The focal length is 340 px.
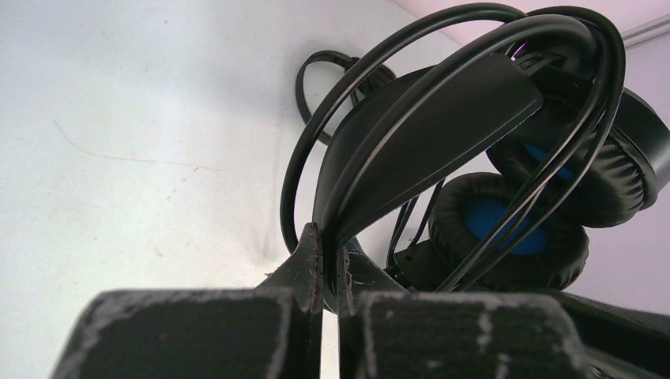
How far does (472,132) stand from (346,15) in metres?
0.537

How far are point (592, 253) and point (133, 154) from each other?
2.818 feet

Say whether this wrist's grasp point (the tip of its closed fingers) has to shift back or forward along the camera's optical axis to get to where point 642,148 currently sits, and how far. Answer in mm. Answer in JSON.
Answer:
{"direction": "forward", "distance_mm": 26}

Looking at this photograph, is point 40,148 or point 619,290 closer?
point 40,148

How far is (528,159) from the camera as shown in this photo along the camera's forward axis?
9.01 inches

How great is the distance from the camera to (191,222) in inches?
15.67

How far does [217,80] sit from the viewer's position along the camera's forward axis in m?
0.436

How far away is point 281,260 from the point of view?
458mm

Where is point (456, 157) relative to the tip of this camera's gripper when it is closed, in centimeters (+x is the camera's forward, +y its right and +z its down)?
(-3.4, 4.3, -2.9)

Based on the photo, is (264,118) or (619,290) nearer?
(264,118)

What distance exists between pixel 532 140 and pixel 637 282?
669 mm

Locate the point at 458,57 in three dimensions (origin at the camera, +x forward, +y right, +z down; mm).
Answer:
(109, 39, -43)

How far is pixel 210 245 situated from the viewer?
16.05 inches

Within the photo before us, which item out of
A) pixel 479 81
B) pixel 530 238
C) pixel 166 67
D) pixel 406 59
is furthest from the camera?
pixel 406 59

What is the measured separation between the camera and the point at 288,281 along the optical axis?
0.278 feet

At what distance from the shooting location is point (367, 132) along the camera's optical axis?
0.123 meters

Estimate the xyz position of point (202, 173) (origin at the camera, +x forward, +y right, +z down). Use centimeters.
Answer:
(41.2, -16.4, -2.1)

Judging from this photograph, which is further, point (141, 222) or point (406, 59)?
point (406, 59)

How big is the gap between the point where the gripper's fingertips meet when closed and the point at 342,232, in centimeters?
3.6

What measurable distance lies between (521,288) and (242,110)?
38.0cm

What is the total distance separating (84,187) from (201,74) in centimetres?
18.7

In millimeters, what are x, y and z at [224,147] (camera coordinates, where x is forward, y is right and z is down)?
(432, -143, -55)

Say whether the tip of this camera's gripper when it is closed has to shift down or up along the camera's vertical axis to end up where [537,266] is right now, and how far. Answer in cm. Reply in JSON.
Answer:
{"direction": "down", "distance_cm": 2.9}

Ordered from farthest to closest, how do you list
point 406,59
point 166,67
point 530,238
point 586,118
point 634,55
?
point 634,55
point 406,59
point 166,67
point 530,238
point 586,118

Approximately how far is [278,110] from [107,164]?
0.722 feet

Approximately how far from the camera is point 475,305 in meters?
0.034

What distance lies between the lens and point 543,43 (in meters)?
0.142
